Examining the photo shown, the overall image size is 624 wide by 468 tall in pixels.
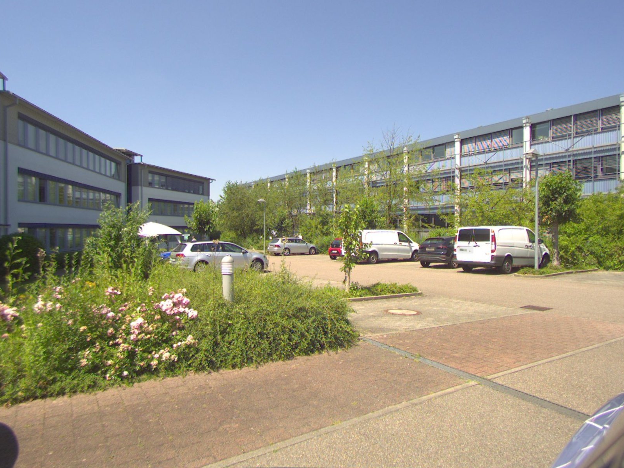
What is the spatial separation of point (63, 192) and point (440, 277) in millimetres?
27106

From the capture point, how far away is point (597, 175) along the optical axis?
27.4 meters

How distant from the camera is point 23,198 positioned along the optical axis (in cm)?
2271

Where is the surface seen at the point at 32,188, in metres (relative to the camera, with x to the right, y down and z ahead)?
(-18.05, -2.81, 23.86)

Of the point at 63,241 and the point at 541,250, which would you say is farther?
the point at 63,241

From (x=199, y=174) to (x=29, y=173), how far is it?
3121 centimetres

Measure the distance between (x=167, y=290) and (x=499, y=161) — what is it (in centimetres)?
3312

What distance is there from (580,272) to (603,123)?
1759 cm

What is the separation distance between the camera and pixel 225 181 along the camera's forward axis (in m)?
47.5

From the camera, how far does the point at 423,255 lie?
62.2 ft

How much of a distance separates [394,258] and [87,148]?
26598 mm

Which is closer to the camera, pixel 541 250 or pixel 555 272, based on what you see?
pixel 555 272

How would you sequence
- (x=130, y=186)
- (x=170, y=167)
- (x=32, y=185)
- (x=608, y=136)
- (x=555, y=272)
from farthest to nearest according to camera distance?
1. (x=170, y=167)
2. (x=130, y=186)
3. (x=608, y=136)
4. (x=32, y=185)
5. (x=555, y=272)

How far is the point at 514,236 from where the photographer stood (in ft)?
53.1

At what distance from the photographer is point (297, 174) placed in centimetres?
4447

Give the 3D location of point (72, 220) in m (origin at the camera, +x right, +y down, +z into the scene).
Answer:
(-18.42, -0.96, 28.68)

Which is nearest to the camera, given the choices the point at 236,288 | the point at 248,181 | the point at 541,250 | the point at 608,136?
the point at 236,288

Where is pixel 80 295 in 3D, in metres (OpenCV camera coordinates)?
(-2.98, 0.76, 4.80)

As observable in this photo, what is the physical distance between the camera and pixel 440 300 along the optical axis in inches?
385

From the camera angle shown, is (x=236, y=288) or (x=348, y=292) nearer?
(x=236, y=288)

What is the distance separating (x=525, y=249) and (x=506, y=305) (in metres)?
8.57

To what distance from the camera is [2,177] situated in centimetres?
2059

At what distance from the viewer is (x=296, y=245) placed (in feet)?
105
